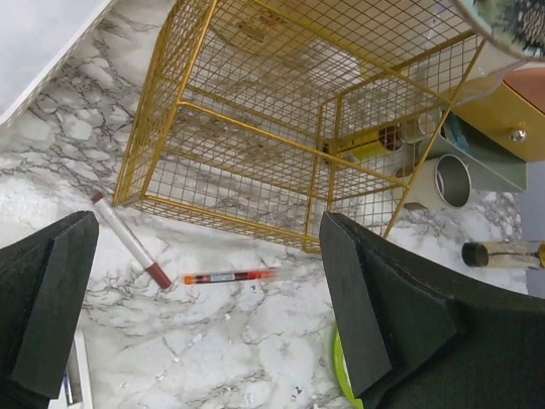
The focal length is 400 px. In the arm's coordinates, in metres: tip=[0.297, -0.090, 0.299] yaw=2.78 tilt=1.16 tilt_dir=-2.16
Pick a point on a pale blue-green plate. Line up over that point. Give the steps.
Pale blue-green plate: at (499, 24)
Spot straight below the gripper: (87, 248)
Error right in the picture: about 0.159 m
Error up in the picture: about 0.113 m
Picture right, in the arm's axes = (cos(yaw), sin(yaw)) = (cos(2.78), sin(2.78)) = (-0.935, 0.354)
Picture up, in the arm's axes = (-sin(yaw), cos(yaw)) = (-0.354, -0.935)
Move = error right * picture right + error up * picture up = 0.159 * (-0.935, 0.354) + 0.113 * (-0.354, -0.935) = (-0.189, -0.049) m
New position = tip + move = (0.297, -0.090) + (-0.189, -0.049) = (0.108, -0.139) m
Distance to move = sqrt((-0.189)^2 + (-0.049)^2) = 0.195 m
Lined up already (within 0.02 m)? 0.195 >= 0.02, so no
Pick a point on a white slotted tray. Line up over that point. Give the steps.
White slotted tray: at (1, 0)
Spot straight below the gripper: (87, 248)
Error right in the picture: about -0.106 m
Error up in the picture: about 0.245 m
Picture right, in the arm's axes = (cos(yaw), sin(yaw)) = (cos(2.78), sin(2.78)) = (-0.935, 0.354)
Picture up, in the arm's axes = (-sin(yaw), cos(yaw)) = (-0.354, -0.935)
Move = error right * picture right + error up * picture up = -0.106 * (-0.935, 0.354) + 0.245 * (-0.354, -0.935) = (0.012, -0.267) m
New position = tip + move = (0.297, -0.090) + (0.012, -0.267) = (0.309, -0.357) m
Distance to move = sqrt(0.012^2 + (-0.267)^2) = 0.267 m
Lined up already (within 0.02 m)? 0.267 >= 0.02, so no
